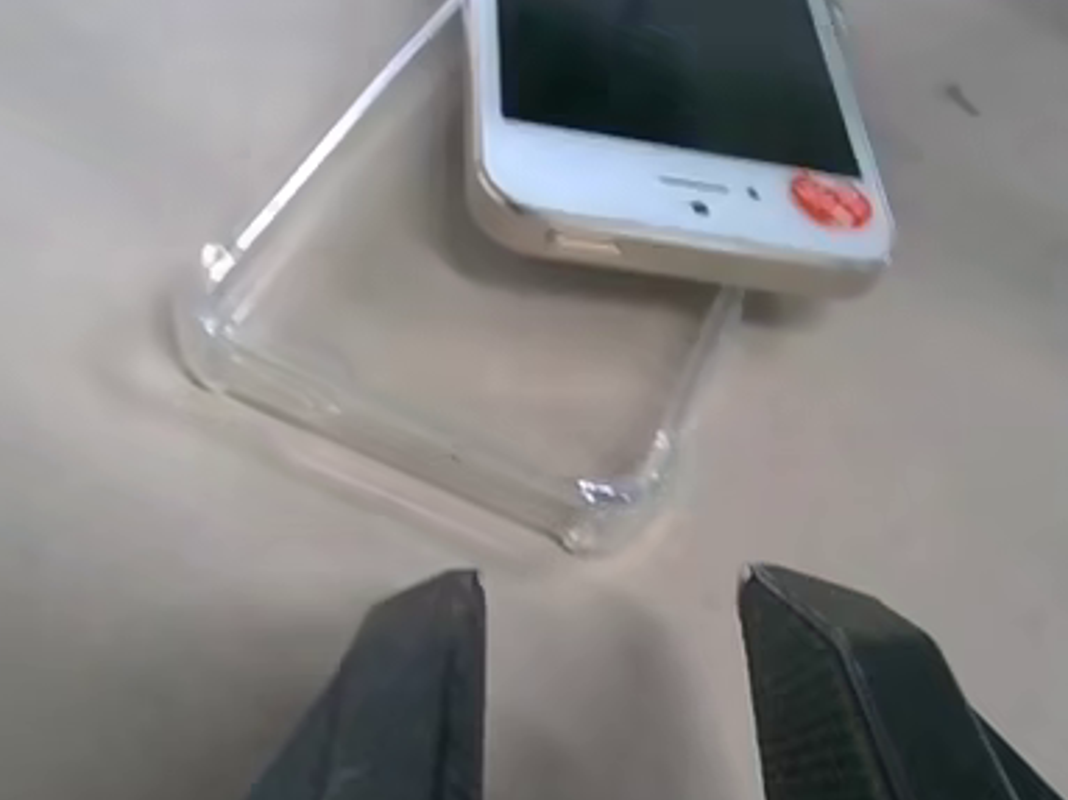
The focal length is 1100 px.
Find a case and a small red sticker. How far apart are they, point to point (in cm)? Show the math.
Case: at (528, 386), depth ≈ 12.7 cm
Small red sticker: at (837, 204), depth ≈ 13.2 cm
Gap across the image ≈ 4.4 cm
Depth gap = 13.2 - 12.7 = 0.5 cm
Straight-line distance = sqrt(gap across the image^2 + depth gap^2) = sqrt(4.4^2 + 0.5^2) = 4.4 cm
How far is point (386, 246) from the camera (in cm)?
13.4
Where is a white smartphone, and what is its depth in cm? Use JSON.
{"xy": [665, 112], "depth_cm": 13.5}
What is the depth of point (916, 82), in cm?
17.6
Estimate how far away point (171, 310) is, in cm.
12.2
